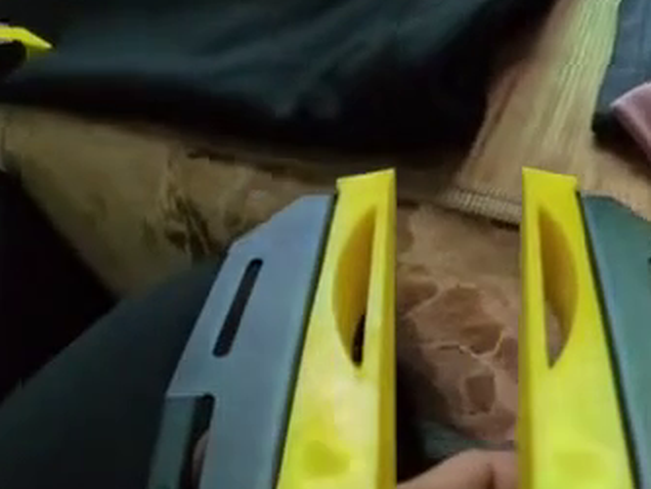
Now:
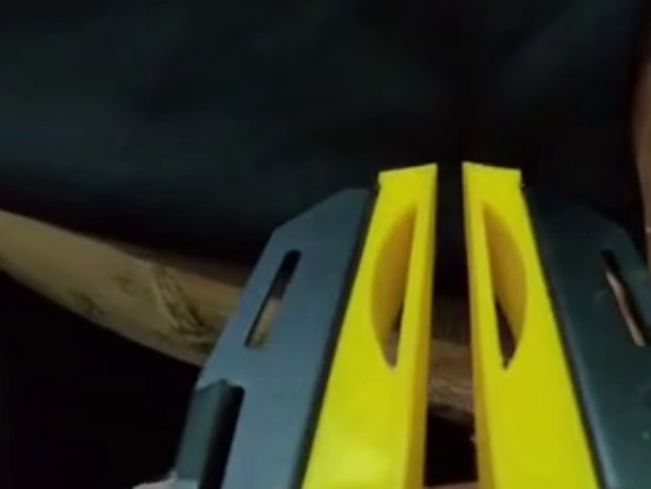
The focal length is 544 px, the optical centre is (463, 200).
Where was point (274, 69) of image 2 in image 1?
[295, 40]
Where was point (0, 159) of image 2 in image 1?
[80, 76]
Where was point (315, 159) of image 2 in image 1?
[306, 79]
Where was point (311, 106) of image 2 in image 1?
[312, 57]
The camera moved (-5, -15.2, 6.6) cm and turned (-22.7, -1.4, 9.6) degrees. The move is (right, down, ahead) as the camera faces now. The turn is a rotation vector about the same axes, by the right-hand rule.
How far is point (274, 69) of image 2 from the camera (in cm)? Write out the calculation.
Same point in image 1: (295, 40)
Lens distortion: too large to triangulate
Estimated depth ~ 20.8 cm
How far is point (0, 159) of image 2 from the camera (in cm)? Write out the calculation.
Same point in image 1: (80, 76)
Lens distortion: too large to triangulate
Estimated depth ~ 23.7 cm
